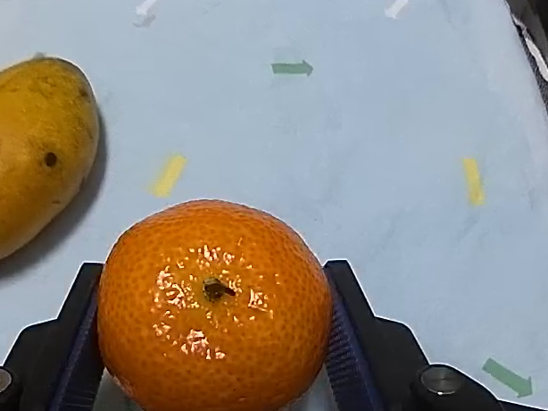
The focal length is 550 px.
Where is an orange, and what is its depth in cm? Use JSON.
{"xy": [212, 299], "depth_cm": 9.0}
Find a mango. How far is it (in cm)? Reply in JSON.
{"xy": [4, 158], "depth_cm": 13.5}
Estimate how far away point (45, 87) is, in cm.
15.3
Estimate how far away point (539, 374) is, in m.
0.12
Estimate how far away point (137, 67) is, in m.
0.19
